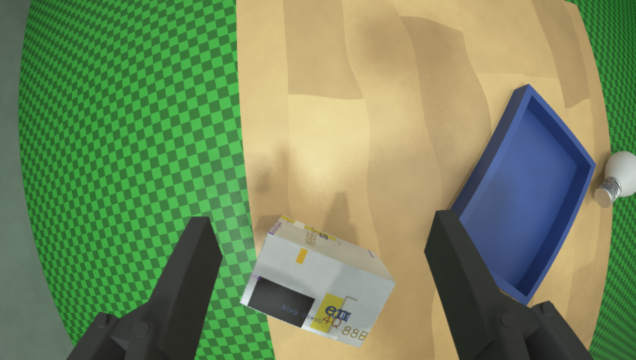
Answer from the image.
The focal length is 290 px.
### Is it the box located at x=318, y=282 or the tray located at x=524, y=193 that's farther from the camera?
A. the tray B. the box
A

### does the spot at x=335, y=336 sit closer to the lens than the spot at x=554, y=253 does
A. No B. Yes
B

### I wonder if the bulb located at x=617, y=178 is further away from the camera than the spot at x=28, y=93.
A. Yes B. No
B

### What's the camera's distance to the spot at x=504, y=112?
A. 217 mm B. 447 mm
A

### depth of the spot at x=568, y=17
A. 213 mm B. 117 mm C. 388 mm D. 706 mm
A

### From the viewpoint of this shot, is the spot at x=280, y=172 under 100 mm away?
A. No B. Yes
A

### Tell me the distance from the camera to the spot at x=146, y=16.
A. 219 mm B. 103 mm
A

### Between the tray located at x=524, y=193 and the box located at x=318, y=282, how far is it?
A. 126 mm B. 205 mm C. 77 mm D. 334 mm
B

